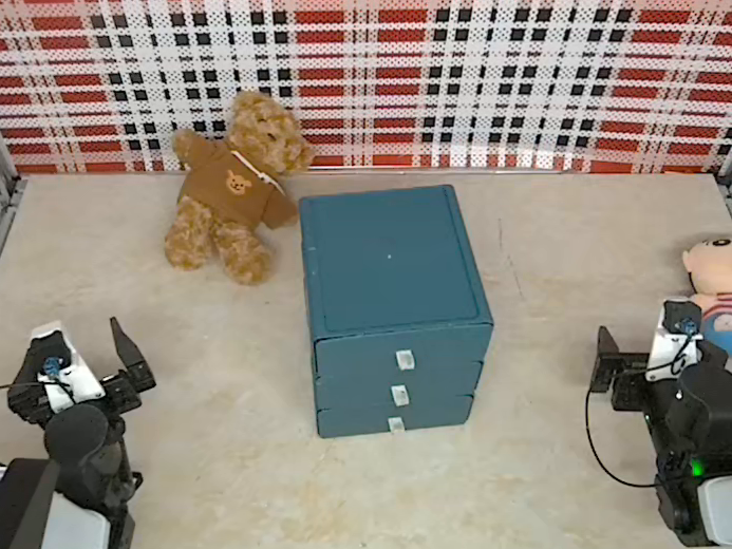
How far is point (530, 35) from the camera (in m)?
1.10
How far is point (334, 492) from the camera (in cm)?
91.4
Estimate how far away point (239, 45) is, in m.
1.10
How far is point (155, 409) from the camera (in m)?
0.98
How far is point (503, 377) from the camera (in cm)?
101.4
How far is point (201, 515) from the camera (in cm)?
88.7
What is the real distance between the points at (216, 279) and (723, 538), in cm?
70.3
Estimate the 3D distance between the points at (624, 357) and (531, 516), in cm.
21.7
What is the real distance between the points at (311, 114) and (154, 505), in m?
0.62
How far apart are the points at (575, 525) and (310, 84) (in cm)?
70.9
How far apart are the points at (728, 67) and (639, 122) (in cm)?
14.7
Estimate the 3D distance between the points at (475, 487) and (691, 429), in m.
0.27
